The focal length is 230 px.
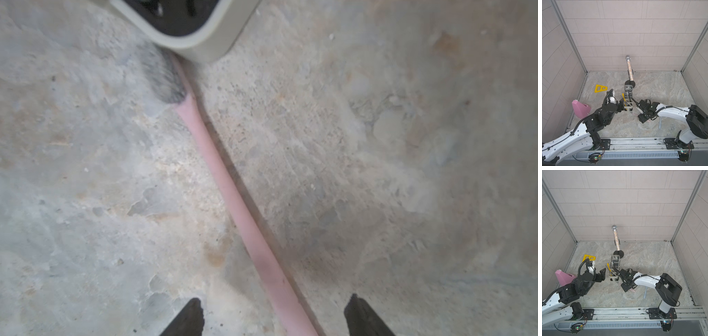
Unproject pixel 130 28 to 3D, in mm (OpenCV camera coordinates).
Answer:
(-55, -51, 96)

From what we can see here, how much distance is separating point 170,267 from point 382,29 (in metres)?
0.136

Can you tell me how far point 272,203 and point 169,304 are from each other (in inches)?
3.03

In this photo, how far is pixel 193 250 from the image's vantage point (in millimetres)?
114

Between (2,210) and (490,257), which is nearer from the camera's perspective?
(490,257)

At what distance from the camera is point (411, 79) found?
89 mm

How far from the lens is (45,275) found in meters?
0.128

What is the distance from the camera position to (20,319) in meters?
0.137

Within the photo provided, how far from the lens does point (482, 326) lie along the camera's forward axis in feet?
0.349

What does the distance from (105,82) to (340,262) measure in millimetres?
128

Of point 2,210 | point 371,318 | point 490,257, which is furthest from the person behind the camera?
point 2,210

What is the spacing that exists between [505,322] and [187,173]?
0.163 m

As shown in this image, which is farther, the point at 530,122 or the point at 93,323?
the point at 93,323

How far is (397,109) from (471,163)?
0.037m

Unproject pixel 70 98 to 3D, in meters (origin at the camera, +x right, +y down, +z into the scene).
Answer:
(-0.086, -0.028, 0.105)

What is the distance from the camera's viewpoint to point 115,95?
0.337 feet

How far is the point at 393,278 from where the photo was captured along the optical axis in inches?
4.18

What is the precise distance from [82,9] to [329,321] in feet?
0.557

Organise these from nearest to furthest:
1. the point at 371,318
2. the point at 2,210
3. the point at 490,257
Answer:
1. the point at 371,318
2. the point at 490,257
3. the point at 2,210

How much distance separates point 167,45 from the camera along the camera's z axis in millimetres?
81

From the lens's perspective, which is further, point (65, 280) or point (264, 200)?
point (65, 280)

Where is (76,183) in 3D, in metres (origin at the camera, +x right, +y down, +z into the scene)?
(-0.092, 0.007, 0.114)

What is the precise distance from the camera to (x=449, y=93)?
8.8 centimetres
